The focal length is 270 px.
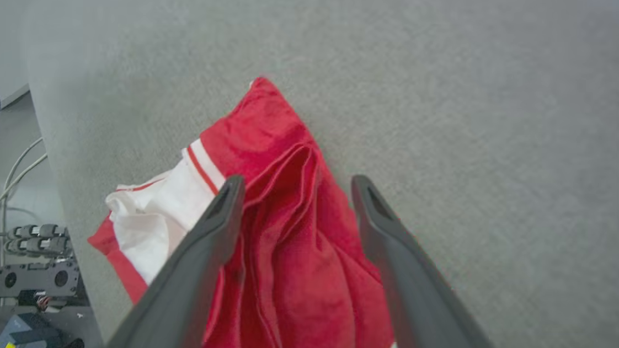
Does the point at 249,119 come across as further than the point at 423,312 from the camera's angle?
Yes

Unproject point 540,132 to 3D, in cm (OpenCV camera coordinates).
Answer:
(14.9, -2.7, 17.7)

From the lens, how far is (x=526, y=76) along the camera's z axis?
0.640 ft

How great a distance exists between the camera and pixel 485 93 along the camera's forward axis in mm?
191

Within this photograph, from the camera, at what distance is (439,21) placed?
22.2cm

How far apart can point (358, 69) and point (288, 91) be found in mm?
56

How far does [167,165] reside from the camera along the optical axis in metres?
0.20

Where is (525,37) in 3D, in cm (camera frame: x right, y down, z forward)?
(16.8, -10.6, 21.0)

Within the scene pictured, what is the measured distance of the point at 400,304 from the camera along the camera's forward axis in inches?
2.70

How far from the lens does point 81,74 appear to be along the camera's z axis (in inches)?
9.91

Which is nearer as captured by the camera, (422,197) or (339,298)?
(339,298)

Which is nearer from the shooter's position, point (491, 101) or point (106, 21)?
point (491, 101)

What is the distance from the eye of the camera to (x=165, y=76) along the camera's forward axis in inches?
9.06

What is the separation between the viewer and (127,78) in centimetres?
23.8

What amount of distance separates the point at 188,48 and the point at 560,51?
0.998 ft

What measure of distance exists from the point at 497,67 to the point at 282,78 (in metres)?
0.16

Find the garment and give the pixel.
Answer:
(294,279)

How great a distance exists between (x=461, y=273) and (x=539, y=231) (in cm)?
5.1
